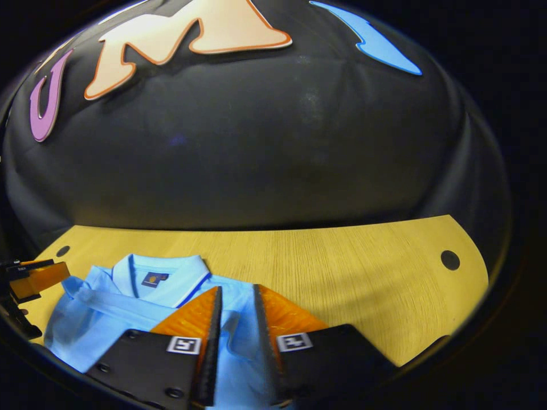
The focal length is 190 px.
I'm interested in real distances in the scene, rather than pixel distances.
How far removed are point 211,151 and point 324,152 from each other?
16.8 centimetres

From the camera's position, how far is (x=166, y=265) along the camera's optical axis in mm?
235

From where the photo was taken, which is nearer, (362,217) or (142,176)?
(142,176)

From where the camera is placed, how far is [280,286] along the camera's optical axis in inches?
8.40

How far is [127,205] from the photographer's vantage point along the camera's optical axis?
0.27 meters

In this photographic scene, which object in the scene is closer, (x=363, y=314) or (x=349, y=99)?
(x=363, y=314)

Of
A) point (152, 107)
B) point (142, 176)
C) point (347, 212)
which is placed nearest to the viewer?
point (152, 107)

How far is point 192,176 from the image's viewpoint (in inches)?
10.31

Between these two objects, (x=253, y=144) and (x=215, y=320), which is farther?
(x=253, y=144)

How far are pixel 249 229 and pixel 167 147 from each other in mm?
219

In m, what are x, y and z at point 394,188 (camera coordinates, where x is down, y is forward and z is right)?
(-0.038, 0.304, 0.242)

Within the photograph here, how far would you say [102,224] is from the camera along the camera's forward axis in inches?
11.56

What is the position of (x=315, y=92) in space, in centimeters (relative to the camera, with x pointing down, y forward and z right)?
(-18.0, 20.9, 6.9)

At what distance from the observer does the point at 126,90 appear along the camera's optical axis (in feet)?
0.53

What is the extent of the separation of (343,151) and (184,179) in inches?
10.10

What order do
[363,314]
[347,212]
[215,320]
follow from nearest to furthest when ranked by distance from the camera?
[215,320]
[363,314]
[347,212]

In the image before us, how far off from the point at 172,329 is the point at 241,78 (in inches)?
11.81

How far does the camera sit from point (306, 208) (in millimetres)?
314

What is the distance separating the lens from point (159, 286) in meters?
0.19

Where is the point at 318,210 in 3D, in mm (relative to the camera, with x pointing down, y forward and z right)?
(10, 318, 81)

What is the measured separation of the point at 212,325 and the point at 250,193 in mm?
236

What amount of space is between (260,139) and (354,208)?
21.8 centimetres

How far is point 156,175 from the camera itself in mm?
252
